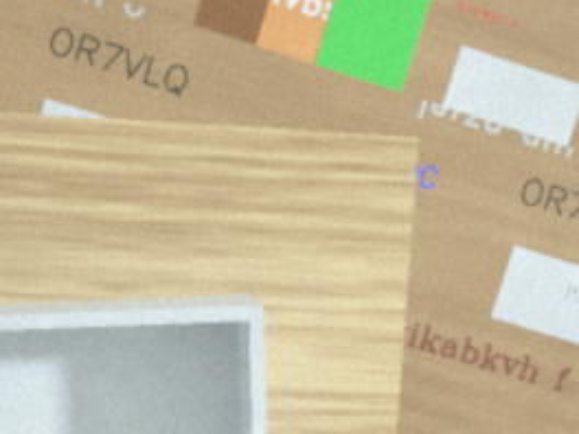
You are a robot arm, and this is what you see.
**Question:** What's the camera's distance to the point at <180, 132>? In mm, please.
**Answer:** ~332 millimetres

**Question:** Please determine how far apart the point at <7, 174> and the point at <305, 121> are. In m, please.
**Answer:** ~0.116 metres

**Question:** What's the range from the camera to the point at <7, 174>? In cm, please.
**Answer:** ~32.1 centimetres

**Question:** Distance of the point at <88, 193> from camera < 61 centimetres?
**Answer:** yes

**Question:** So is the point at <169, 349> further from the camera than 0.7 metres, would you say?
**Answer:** no

